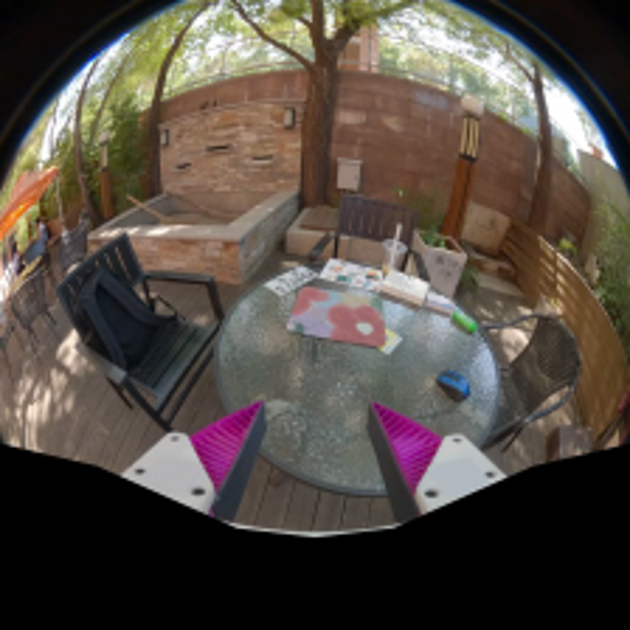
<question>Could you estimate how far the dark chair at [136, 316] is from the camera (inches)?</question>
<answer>33.1 inches</answer>
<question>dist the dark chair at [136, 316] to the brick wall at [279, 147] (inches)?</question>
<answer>117.8 inches</answer>
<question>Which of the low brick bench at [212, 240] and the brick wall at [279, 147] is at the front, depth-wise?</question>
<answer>The low brick bench</answer>
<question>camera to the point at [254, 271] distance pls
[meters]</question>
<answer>2.237 meters</answer>
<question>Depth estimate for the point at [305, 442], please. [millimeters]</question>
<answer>403 millimeters</answer>
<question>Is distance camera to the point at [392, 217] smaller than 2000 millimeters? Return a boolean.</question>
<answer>True</answer>
